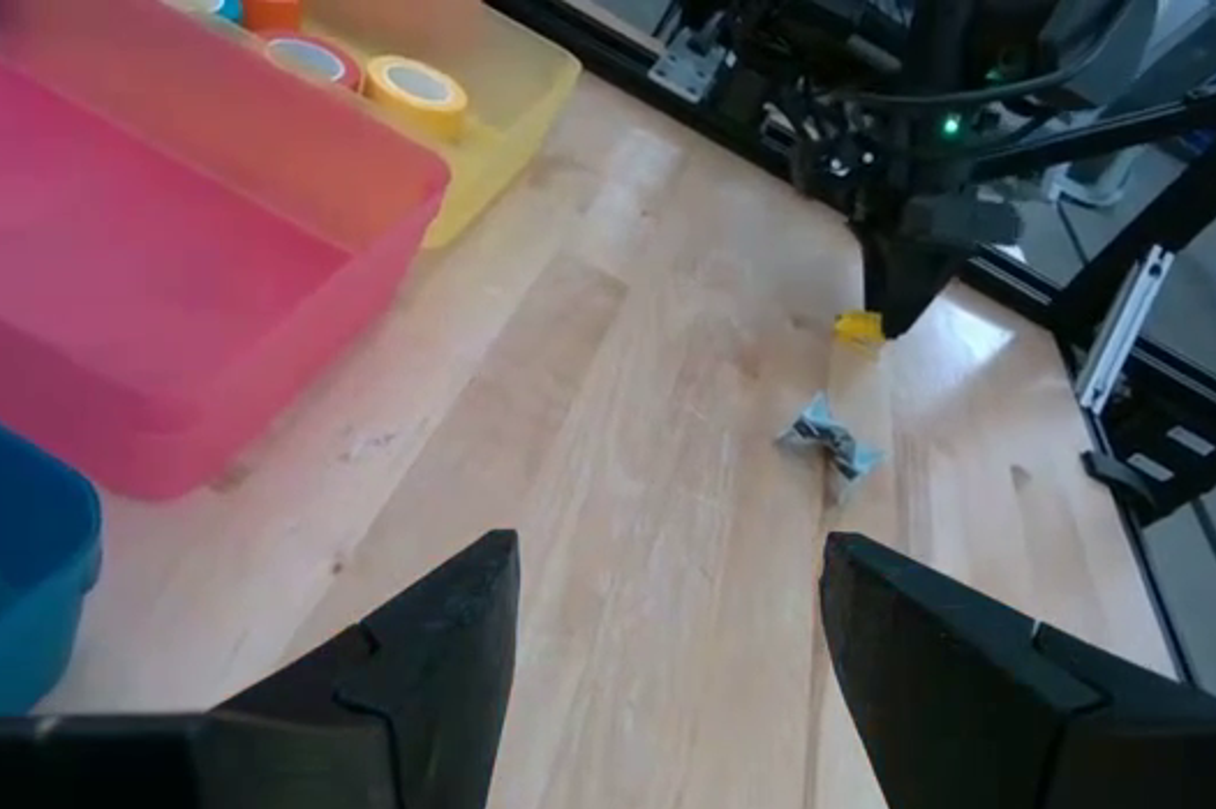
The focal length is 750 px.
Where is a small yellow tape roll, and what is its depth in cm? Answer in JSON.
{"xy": [408, 84], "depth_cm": 46.0}
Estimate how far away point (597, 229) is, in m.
0.481
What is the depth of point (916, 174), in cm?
43.4
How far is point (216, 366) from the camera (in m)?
0.296
